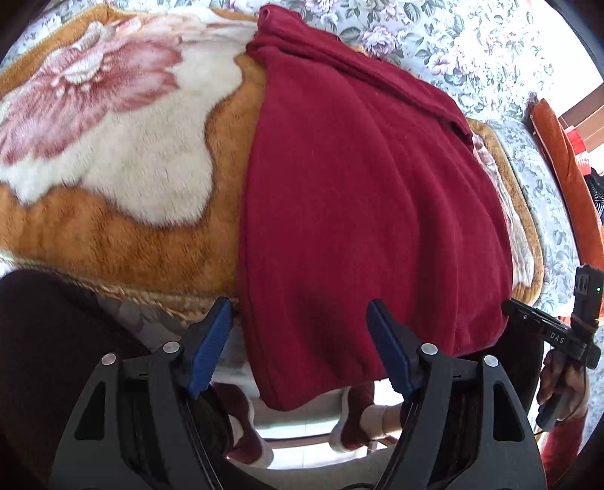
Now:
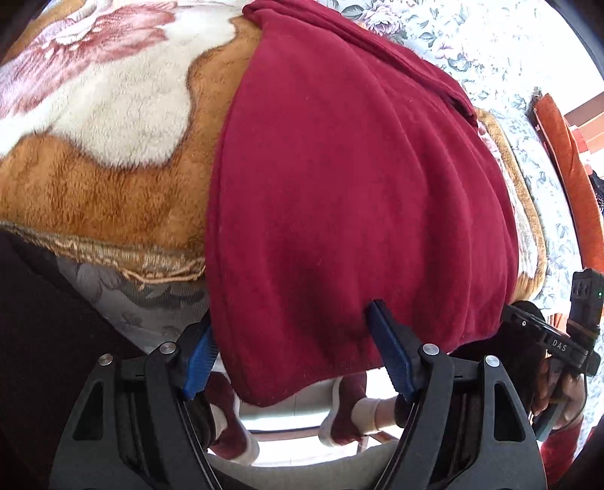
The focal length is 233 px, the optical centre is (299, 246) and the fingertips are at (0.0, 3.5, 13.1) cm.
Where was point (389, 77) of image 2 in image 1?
[384, 112]
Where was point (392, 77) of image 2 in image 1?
[388, 111]
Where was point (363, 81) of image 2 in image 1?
[360, 123]
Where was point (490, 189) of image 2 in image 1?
[482, 209]
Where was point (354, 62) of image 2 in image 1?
[352, 102]
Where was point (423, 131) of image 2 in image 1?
[416, 167]
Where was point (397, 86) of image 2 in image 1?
[392, 120]
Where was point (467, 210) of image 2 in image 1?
[457, 239]
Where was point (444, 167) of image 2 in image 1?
[435, 202]
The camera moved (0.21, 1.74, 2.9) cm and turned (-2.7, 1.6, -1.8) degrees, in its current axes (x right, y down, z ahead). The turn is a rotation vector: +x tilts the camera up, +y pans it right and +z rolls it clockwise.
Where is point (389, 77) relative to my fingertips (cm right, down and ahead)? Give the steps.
Match in image 1: (384, 112)
Lens distortion: too large to triangulate
Estimated depth ≈ 17.3 cm
Right of the camera ≈ 8.9 cm
Down from the camera ≈ -16.7 cm
From the fingertips = (right, down, depth) − fingertips = (8.9, -16.7, 17.3) − (0.0, 3.5, 13.1) = (8.9, -20.2, 4.2) cm
Between the fingers? no
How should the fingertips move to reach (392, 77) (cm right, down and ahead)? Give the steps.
Match in image 1: (388, 111)
Lens distortion: too large to triangulate
Estimated depth ≈ 17.7 cm
Right of the camera ≈ 9.6 cm
Down from the camera ≈ -17.4 cm
From the fingertips = (right, down, depth) − fingertips = (9.6, -17.4, 17.7) − (0.0, 3.5, 13.1) = (9.6, -20.9, 4.6) cm
Between the fingers? no
